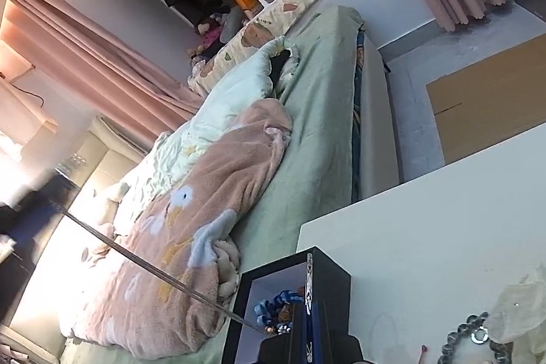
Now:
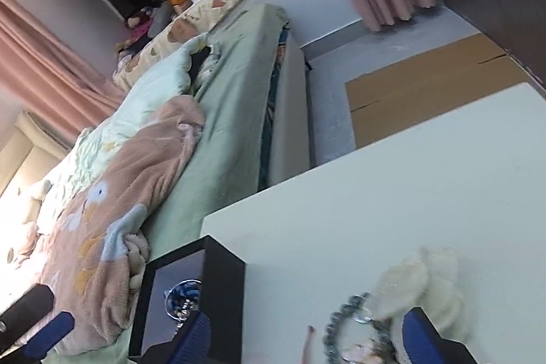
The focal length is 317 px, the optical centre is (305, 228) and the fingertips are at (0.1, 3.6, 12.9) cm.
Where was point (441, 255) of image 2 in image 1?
out of view
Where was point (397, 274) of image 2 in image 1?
[518, 294]
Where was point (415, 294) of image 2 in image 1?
[540, 316]
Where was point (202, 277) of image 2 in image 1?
[311, 291]
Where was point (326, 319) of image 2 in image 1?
[442, 339]
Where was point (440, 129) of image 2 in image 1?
[538, 139]
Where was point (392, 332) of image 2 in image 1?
[512, 355]
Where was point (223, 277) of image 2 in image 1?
[332, 291]
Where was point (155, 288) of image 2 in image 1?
[251, 298]
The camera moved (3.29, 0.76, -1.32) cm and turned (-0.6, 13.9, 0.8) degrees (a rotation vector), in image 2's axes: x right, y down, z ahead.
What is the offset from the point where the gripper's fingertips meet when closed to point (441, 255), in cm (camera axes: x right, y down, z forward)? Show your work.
In image 1: out of view, so can't triangulate
Depth ≈ 21.6 cm
Right of the camera ≈ 9.9 cm
Down from the camera ≈ 2.0 cm
Offset = (right, down, depth) - fingertips = (9.9, 2.0, 21.6) - (0.1, 3.6, 12.9) = (9.8, -1.6, 8.7) cm
Between the fingers? no
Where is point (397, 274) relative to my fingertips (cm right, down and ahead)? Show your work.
In image 1: (518, 294)
Lens distortion: too large to triangulate
Depth ≈ 22.0 cm
Right of the camera ≈ 6.6 cm
Down from the camera ≈ 3.4 cm
Offset = (right, down, depth) - fingertips = (6.6, 3.4, 22.0) - (0.1, 3.6, 12.9) = (6.5, -0.2, 9.1) cm
Between the fingers? no
